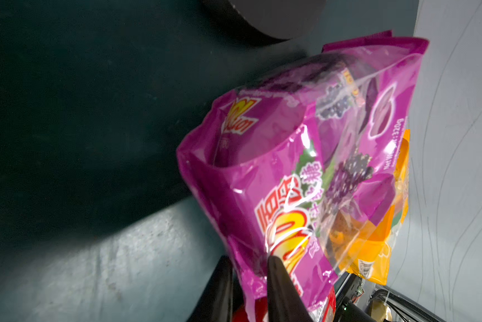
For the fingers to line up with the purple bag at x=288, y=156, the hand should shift 0.015 m right.
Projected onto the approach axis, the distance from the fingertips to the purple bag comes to 0.006 m.
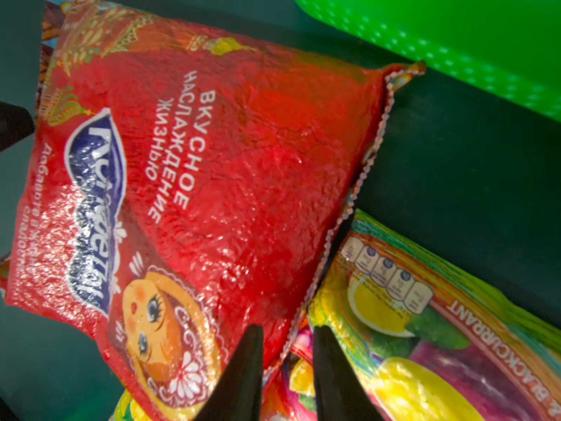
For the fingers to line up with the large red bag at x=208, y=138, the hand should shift 0.031 m left.
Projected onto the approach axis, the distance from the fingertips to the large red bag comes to 0.044 m.
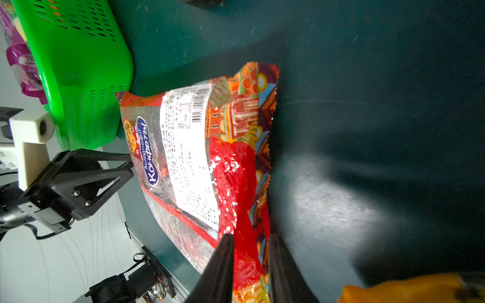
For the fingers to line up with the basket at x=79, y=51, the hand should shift 0.196 m left.
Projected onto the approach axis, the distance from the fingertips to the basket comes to 0.163 m.
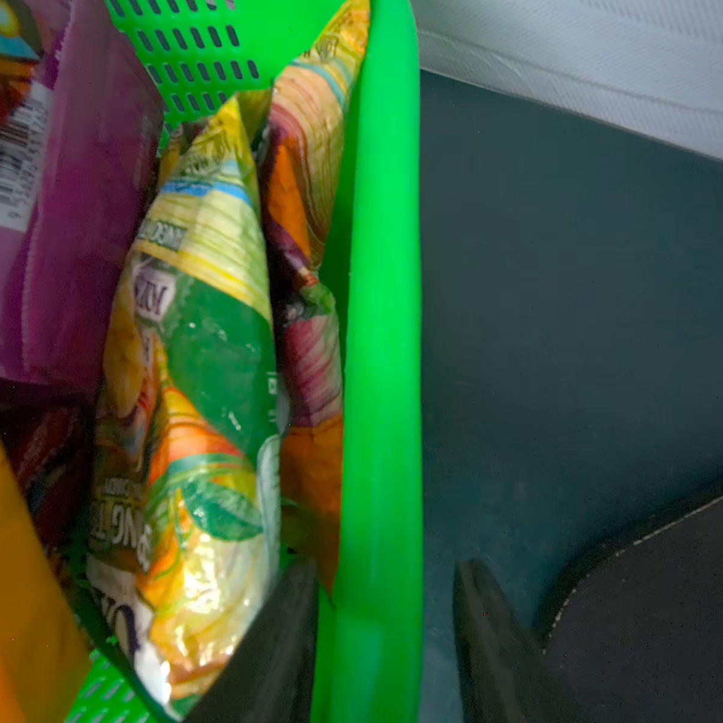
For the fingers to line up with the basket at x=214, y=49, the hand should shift 0.066 m left.
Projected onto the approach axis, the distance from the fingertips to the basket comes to 0.140 m.
